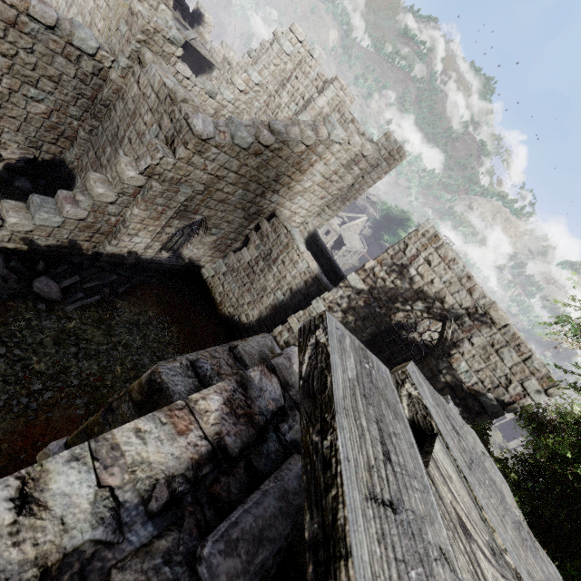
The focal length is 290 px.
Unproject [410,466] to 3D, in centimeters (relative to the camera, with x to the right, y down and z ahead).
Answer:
(44, 64, 106)

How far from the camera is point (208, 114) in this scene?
18453mm

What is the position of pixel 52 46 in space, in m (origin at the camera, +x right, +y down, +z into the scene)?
(-7.58, -7.75, 9.23)

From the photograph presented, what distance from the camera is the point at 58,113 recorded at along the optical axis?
35.4 ft

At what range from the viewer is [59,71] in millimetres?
9820

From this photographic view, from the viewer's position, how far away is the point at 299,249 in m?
13.2

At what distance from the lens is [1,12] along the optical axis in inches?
321

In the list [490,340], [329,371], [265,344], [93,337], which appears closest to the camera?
[329,371]

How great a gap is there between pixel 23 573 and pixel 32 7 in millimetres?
13436

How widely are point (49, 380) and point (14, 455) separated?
1.93 metres

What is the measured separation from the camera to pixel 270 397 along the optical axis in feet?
5.95

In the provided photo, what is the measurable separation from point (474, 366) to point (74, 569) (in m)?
10.3

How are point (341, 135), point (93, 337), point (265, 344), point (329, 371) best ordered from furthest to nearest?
point (341, 135), point (93, 337), point (265, 344), point (329, 371)

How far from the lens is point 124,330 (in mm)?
10750

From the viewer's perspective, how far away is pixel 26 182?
11414mm

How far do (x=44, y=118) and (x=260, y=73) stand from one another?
12.2m

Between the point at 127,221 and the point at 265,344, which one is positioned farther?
the point at 127,221

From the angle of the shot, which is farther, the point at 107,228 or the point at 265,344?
the point at 107,228

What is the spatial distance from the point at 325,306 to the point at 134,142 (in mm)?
9043

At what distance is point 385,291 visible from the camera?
33.2 ft

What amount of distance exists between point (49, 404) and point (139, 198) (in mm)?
6501

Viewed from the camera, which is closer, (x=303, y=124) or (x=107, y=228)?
(x=107, y=228)

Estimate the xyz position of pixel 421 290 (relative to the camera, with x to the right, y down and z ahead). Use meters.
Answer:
(4.31, 0.01, 9.55)
